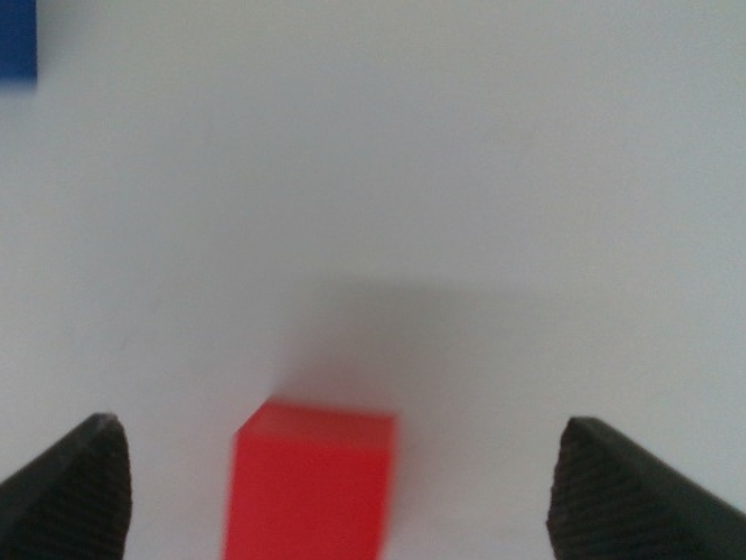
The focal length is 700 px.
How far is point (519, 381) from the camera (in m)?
0.251
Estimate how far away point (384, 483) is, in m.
0.201
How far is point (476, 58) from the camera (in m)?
0.245
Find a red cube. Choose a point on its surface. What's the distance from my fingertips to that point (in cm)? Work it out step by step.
Where the fingertips would meet: at (341, 467), depth ≈ 11.9 cm
Red cube: at (313, 451), depth ≈ 20.2 cm
Ahead = object depth − fingertip depth = 20.2 − 11.9 = 8.3 cm
Right of the fingertips ≈ -0.3 cm
Down from the fingertips ≈ 1.8 cm
Straight-line distance = √(ahead² + right² + down²) = √(8.3² + (-0.3)² + 1.8²) = 8.5 cm
